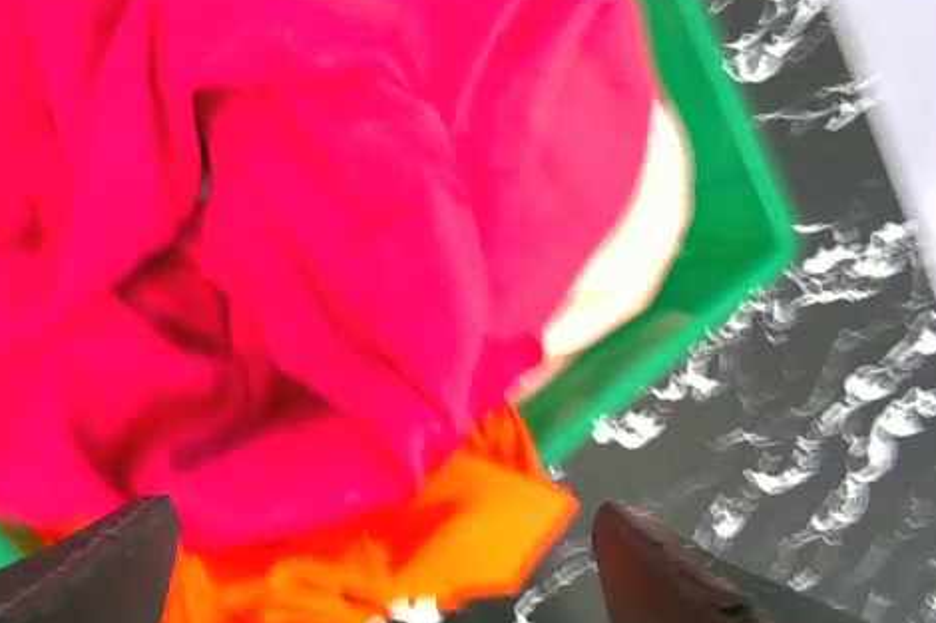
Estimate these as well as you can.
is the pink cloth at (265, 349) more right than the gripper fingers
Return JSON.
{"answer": false}
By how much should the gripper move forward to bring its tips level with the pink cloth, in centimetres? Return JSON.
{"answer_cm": 8.8}
